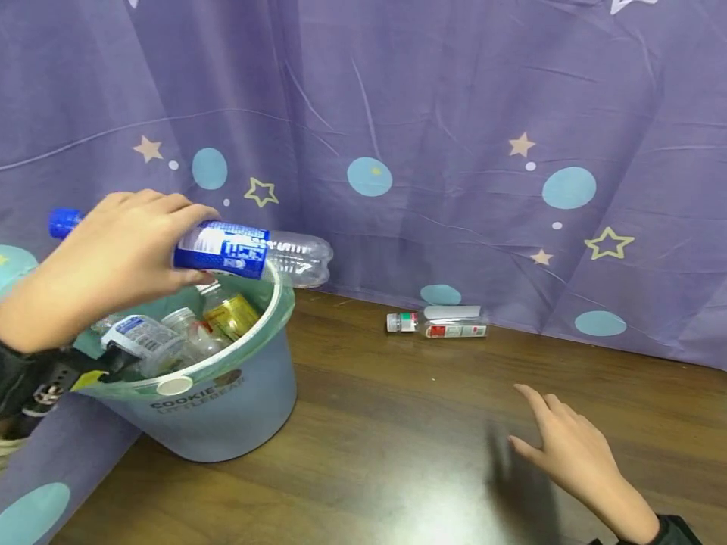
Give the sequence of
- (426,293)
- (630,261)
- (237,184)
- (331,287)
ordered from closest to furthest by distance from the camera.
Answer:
(630,261) → (237,184) → (426,293) → (331,287)

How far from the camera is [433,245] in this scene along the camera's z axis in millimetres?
639

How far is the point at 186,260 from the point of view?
33.4cm

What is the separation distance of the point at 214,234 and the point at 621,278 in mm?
611

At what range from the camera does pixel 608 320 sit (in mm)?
626

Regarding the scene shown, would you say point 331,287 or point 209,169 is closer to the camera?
point 209,169

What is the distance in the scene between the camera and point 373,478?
1.710 feet

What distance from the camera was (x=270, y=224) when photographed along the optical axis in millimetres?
752

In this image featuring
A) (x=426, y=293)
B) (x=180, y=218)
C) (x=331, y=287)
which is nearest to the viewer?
(x=180, y=218)

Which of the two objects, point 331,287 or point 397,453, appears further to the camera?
point 331,287

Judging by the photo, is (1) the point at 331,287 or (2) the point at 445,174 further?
(1) the point at 331,287

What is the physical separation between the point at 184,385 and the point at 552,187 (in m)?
0.544

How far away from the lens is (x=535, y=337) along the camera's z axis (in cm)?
72.2

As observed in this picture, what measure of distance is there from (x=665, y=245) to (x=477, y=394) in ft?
1.301

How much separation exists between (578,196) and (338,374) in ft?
1.696

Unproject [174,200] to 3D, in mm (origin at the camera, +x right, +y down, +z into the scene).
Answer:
(-161, -69, 319)

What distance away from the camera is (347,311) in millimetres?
793

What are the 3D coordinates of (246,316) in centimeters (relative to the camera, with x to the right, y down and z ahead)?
(-17.8, 7.5, 56.2)

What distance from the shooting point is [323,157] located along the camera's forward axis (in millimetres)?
574

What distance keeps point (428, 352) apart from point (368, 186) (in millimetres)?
374

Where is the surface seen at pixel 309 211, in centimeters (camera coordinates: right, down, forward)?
(-10.0, -12.7, 67.7)

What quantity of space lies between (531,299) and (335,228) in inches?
16.17

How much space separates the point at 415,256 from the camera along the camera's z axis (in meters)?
0.670
